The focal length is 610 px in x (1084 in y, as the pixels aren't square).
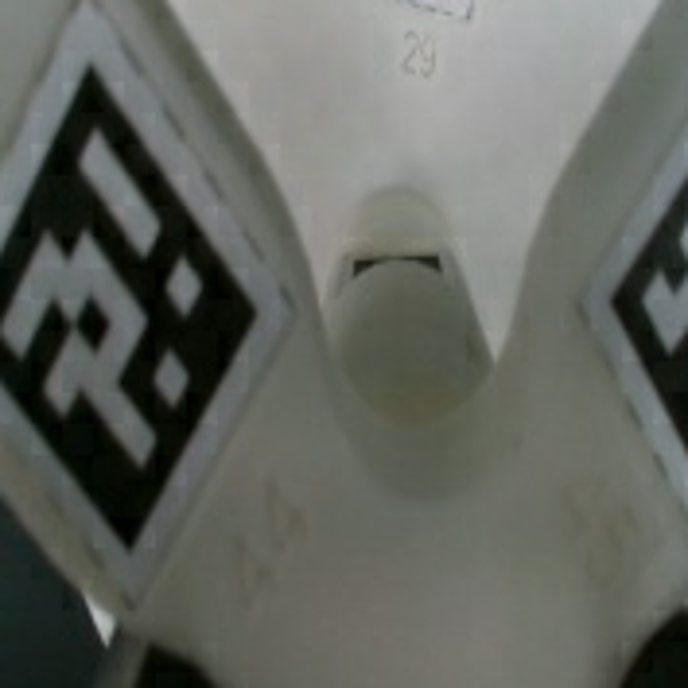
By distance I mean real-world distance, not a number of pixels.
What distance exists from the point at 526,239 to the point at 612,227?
0.12 metres

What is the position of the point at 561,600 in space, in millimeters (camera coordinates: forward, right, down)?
(68, 24, 16)

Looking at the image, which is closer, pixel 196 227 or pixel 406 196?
pixel 196 227

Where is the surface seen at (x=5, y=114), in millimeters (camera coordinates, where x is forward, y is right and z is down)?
(57, -31, -12)

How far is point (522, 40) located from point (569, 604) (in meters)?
0.12

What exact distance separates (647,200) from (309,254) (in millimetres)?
127

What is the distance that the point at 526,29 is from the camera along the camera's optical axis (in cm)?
16.4

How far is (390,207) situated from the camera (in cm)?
17.4

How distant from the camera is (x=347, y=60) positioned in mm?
169

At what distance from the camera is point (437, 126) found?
170 millimetres

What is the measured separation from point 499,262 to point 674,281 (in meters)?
0.12

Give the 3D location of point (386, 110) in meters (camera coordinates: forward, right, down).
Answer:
(0.171, 0.012, -0.037)

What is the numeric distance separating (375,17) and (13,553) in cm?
14.7

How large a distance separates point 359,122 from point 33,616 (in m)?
0.14

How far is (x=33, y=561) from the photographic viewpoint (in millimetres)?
202

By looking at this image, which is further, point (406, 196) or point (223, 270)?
point (406, 196)

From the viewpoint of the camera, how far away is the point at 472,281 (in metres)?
0.18

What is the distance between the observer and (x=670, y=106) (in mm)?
57

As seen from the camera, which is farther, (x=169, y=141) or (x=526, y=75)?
(x=526, y=75)

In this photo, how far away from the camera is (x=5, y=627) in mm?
206

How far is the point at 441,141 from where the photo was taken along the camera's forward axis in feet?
0.56
